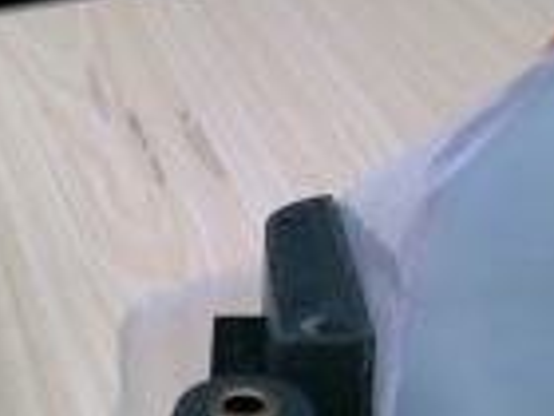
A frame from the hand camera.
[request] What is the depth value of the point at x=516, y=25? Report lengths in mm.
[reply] About 480 millimetres.
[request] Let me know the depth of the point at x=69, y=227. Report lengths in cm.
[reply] It's roughly 35.1 centimetres from the lens.
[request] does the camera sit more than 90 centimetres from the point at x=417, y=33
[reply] nope
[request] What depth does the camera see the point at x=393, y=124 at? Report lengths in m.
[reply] 0.412 metres.
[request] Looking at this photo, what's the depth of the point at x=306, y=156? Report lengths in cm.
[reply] Approximately 39.1 centimetres.
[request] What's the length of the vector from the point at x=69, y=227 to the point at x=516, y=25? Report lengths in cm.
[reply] Estimated: 27.6 centimetres.
